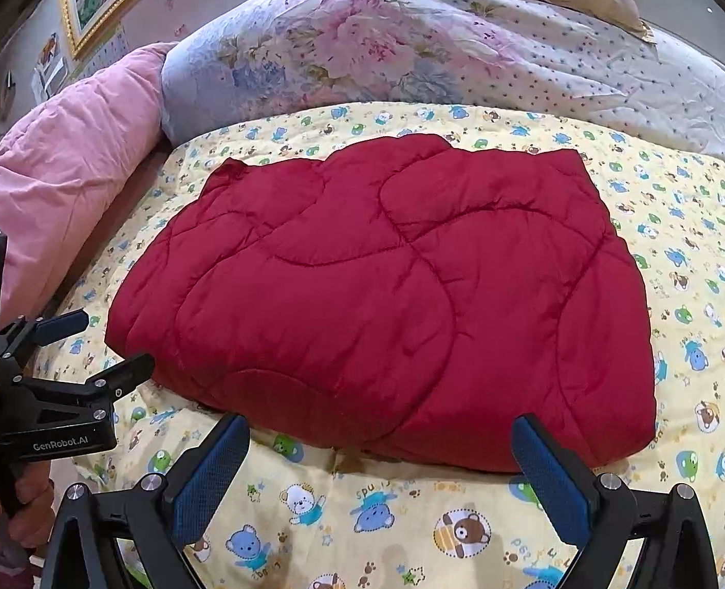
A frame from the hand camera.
1. camera to pixel (244, 526) distance pls
Seen from the camera, pixel (244, 526) lies at a depth of 17.6 centimeters.
2. If I'm looking through this camera, how far away is pixel (160, 284)?
The distance from the camera to pixel (160, 284) comes out to 26.1 centimeters.
3. Compute the depth of pixel (400, 532) in camera coordinates.
From where the picture was taken, pixel (400, 532) is about 14.5 centimeters away.
4. Of pixel (469, 165) and pixel (513, 493), which has the smaller depth?
In the depth comparison of pixel (469, 165) and pixel (513, 493), the closer one is pixel (513, 493).
5. What distance is pixel (617, 356) from the camera at?
The depth of pixel (617, 356) is 13.7 centimeters.
6. From this vantage point, how far off is pixel (627, 284)?
The camera is separated from pixel (627, 284) by 16.1 centimeters.
